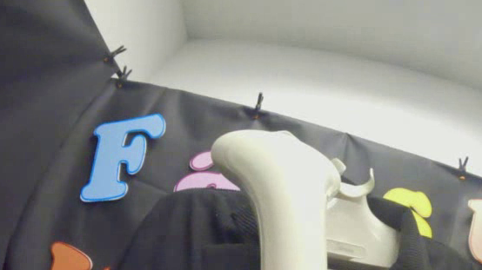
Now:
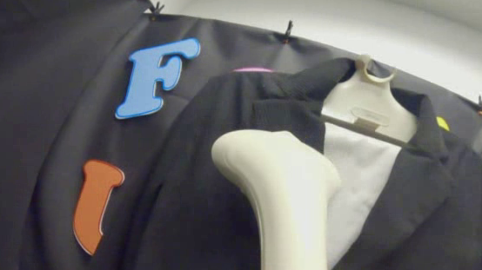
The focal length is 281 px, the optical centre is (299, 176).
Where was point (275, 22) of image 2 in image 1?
[245, 92]
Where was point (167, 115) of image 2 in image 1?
[132, 206]
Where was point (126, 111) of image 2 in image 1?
[91, 194]
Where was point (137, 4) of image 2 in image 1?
[104, 68]
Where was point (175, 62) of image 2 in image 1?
[139, 141]
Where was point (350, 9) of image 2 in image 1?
[322, 73]
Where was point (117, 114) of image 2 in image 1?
[82, 196]
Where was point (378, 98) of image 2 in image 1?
[353, 219]
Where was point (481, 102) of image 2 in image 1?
[462, 165]
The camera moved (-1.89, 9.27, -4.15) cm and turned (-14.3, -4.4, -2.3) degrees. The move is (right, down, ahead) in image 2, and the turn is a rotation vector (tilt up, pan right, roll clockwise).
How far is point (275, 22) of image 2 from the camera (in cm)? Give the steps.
In image 1: (245, 92)
Lens distortion: too large to triangulate
Depth by eye ≈ 148.2 cm
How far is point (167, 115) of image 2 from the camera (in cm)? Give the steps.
In image 1: (132, 206)
Lens distortion: too large to triangulate
Depth by eye ≈ 72.2 cm
